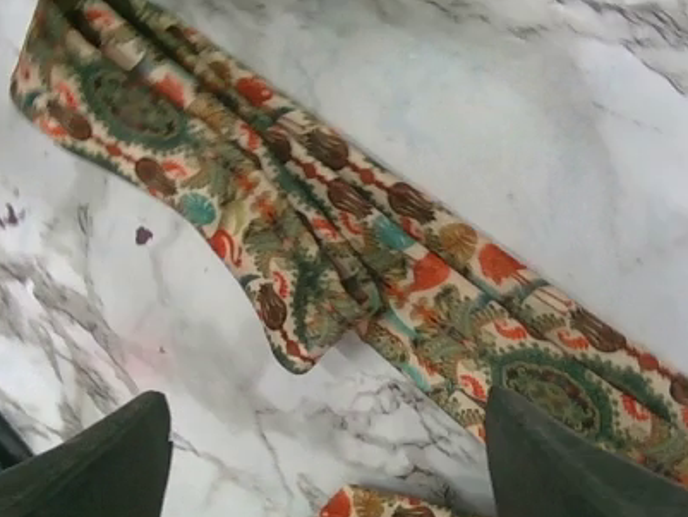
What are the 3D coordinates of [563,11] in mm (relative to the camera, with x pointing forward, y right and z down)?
(209, 67, -75)

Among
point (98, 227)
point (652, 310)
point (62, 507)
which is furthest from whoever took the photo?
point (98, 227)

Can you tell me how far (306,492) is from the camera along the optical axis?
0.270 metres

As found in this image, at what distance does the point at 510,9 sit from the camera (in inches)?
8.48

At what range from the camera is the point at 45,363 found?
12.79 inches

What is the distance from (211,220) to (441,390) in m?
0.105

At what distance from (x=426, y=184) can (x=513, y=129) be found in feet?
0.111

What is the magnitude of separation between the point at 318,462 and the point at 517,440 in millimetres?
166

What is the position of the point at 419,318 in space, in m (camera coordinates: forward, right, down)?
(0.229, 0.026, 0.021)

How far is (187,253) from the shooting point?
280mm

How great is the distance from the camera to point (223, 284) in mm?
274

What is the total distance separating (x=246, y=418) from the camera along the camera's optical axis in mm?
278

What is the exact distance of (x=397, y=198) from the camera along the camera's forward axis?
0.233m

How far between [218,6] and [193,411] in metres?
0.164

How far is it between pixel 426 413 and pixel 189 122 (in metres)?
0.135

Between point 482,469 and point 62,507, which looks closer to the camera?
point 62,507

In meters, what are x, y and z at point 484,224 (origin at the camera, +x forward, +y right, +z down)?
(0.227, 0.047, -0.011)

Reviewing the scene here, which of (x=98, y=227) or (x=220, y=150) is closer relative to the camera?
(x=220, y=150)

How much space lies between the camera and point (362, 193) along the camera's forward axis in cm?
23.9

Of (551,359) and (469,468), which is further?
(469,468)

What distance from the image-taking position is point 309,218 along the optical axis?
0.785ft

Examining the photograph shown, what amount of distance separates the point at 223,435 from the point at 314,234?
10.3 cm

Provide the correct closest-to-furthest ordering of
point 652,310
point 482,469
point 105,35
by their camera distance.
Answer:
point 652,310 → point 482,469 → point 105,35
